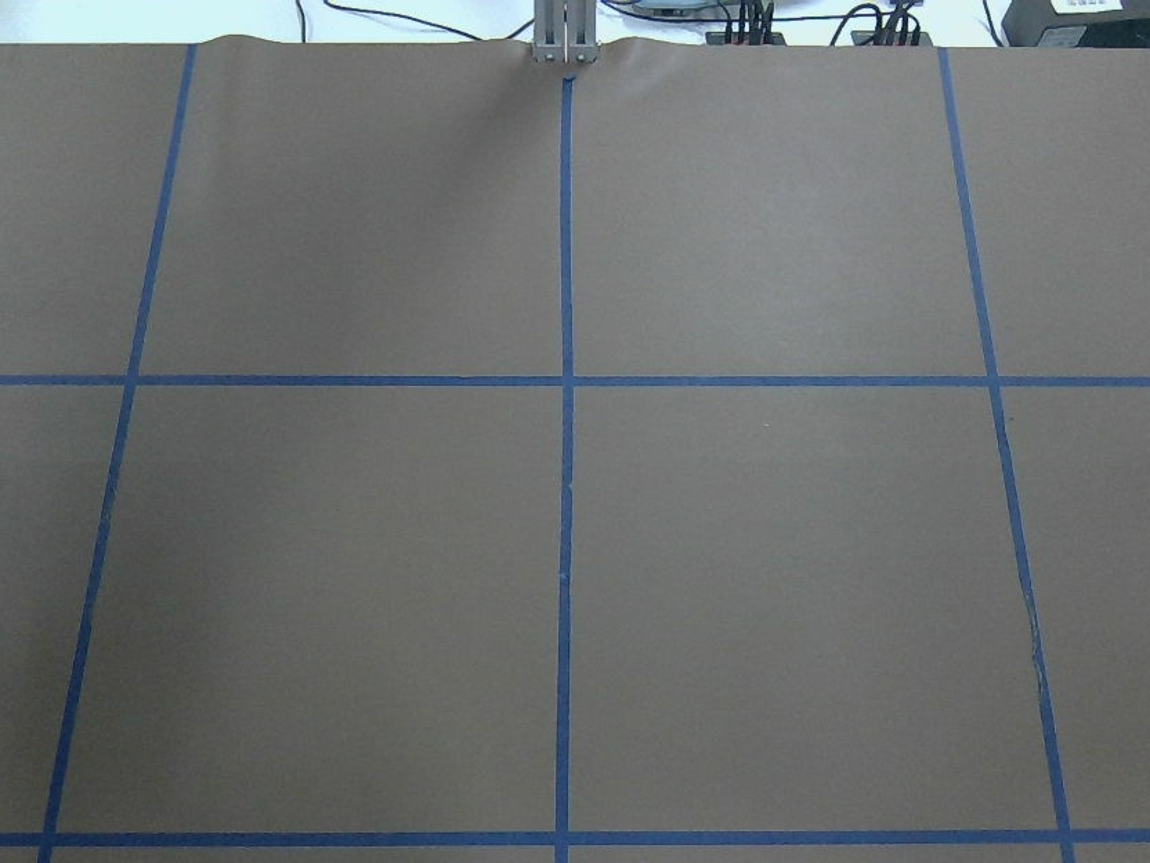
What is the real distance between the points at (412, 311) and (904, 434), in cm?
48.1
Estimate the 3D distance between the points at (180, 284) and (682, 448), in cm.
51.2
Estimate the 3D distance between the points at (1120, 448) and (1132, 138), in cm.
36.5
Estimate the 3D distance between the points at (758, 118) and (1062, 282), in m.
0.35
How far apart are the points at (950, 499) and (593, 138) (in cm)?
51.2
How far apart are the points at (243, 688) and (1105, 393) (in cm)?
81.9
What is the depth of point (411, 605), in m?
0.82
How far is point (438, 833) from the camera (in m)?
0.76
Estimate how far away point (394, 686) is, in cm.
79.7
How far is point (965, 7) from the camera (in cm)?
121.1
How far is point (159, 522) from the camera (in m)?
0.85
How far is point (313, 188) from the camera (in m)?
0.98
